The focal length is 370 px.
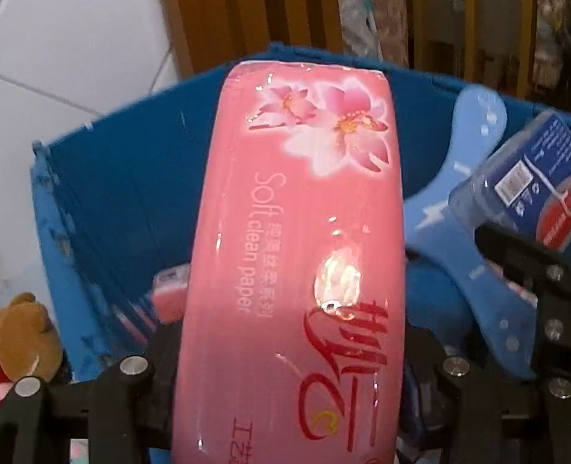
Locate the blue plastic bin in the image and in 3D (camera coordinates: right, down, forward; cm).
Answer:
(124, 154), at (-22.4, -10.3, 47.2)

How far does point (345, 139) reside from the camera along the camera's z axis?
91mm

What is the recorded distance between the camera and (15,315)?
15.58 inches

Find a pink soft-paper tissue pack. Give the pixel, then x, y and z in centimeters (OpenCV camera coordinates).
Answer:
(293, 275), at (0.2, 0.9, 8.0)

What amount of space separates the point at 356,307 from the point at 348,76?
6.2 cm

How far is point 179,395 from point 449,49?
4.922 ft

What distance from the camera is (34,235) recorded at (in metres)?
0.679

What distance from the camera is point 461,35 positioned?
110.6cm

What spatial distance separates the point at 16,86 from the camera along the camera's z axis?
0.537 meters

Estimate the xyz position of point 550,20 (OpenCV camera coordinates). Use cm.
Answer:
(236.7, -181.8, 226.1)

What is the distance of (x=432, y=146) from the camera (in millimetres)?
390

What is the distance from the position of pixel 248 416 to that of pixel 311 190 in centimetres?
5.3

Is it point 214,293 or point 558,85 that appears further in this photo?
point 558,85

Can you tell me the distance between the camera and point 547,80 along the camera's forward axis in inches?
101.52

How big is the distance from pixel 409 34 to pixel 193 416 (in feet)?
4.686

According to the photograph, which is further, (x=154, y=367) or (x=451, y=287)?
(x=451, y=287)

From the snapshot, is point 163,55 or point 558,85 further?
point 558,85

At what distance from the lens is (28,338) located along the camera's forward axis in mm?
385

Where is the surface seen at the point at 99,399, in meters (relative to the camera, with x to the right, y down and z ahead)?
(-0.040, 0.037, 0.068)
